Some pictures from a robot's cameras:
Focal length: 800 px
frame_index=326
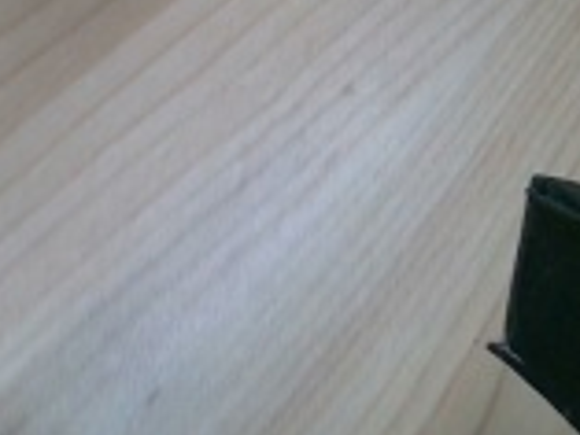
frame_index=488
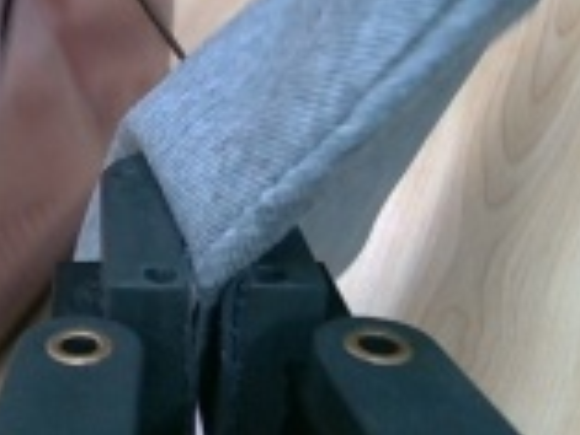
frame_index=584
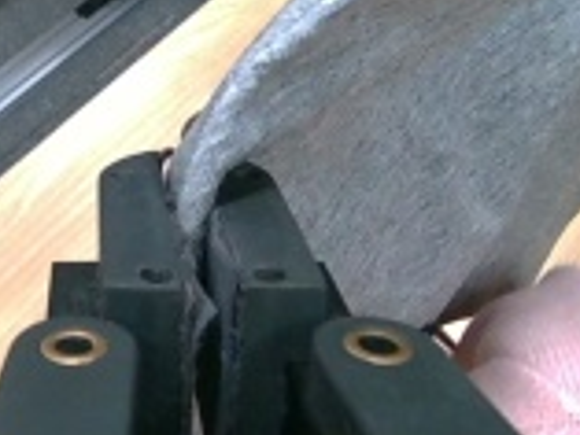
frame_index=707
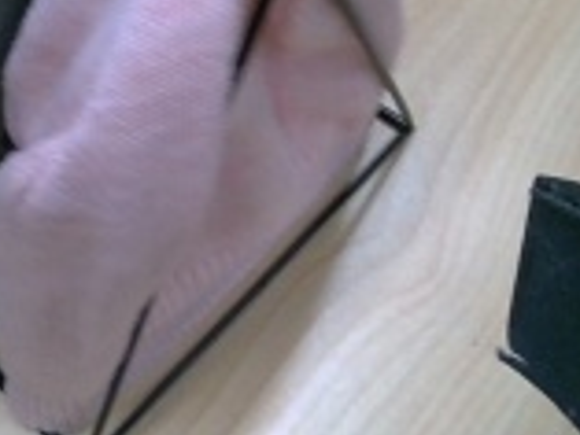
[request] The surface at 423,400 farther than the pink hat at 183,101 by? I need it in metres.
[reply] 0.155 m
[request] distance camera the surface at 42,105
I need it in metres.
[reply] 0.173 m
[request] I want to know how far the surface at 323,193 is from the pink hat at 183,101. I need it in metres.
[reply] 0.182 m
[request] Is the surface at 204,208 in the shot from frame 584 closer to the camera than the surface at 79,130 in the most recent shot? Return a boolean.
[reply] true
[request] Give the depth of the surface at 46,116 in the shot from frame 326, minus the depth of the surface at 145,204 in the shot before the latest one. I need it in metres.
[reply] 0.070 m
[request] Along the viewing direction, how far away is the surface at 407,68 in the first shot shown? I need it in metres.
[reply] 0.186 m
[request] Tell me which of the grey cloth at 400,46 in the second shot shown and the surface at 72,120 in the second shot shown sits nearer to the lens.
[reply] the grey cloth at 400,46 in the second shot shown
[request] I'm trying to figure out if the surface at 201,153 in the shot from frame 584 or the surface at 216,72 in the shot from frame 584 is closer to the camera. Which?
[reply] the surface at 201,153 in the shot from frame 584
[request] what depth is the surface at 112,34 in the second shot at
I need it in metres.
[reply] 0.258 m
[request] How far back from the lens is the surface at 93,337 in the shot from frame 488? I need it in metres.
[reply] 0.073 m
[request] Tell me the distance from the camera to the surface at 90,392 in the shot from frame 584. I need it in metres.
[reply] 0.065 m
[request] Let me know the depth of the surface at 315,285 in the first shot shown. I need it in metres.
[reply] 0.162 m
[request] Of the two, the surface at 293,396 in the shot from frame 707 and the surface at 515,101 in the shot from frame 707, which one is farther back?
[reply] the surface at 515,101 in the shot from frame 707
